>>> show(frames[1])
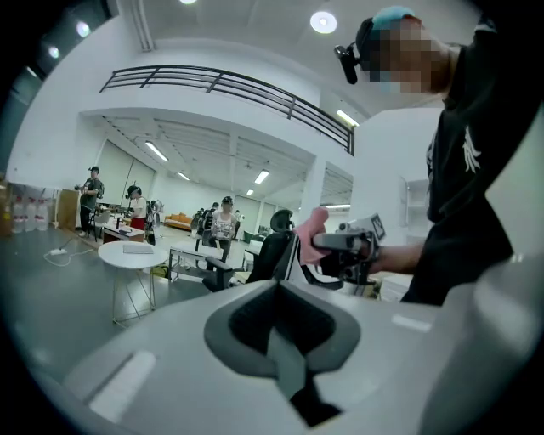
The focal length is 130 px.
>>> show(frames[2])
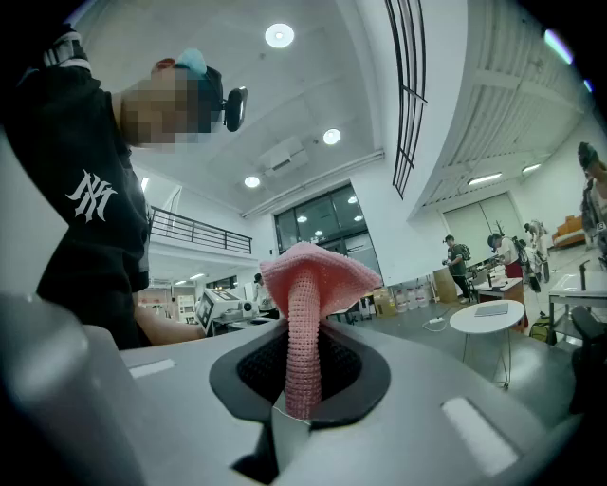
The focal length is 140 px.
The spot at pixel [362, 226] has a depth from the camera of 4.6 m.
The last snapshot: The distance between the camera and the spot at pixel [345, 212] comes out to 5.0 m.
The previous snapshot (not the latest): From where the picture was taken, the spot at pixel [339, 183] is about 3.6 m away.
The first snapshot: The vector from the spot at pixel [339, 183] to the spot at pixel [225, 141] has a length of 3.3 m.
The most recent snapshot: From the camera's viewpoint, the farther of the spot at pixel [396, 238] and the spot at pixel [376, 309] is the spot at pixel [396, 238].
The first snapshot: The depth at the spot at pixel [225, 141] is 2.5 m.
